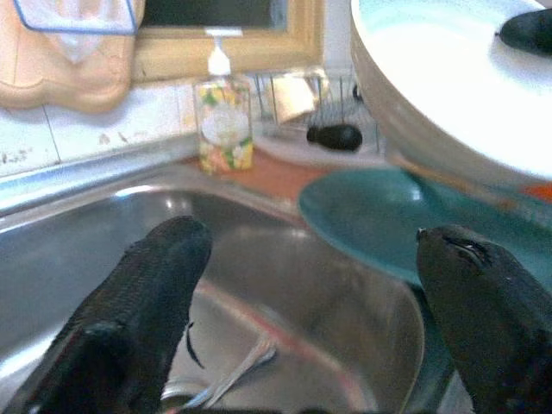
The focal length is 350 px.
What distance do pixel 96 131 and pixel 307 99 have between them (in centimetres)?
32.1

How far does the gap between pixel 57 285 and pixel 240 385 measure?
23.0cm

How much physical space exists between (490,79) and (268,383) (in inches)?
13.48

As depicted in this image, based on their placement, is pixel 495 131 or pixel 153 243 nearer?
pixel 153 243

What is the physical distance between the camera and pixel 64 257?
15.04 inches

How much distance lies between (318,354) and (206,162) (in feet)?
0.935

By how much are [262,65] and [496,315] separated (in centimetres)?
67.1

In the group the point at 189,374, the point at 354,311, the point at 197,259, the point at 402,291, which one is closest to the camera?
the point at 197,259

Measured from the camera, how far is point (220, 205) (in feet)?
1.378

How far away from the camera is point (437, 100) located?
8.72 inches

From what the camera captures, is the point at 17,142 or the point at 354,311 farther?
the point at 17,142

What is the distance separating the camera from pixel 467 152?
6.05 inches

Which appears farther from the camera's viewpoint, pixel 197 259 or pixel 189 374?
pixel 189 374

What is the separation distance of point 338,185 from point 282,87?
29.0cm

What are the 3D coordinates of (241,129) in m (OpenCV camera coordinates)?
(-0.052, -0.107, 0.477)

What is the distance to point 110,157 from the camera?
47.3 cm

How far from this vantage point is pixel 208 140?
18.47 inches

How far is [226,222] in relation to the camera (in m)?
0.422

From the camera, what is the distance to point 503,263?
7.2 centimetres

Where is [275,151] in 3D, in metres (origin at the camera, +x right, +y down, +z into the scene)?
(-0.005, -0.087, 0.532)

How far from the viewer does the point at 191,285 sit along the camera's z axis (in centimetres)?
8.7

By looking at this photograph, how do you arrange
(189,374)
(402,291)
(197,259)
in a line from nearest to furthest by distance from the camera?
(197,259)
(402,291)
(189,374)

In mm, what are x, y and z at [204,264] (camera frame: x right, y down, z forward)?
(-21, 16, 98)
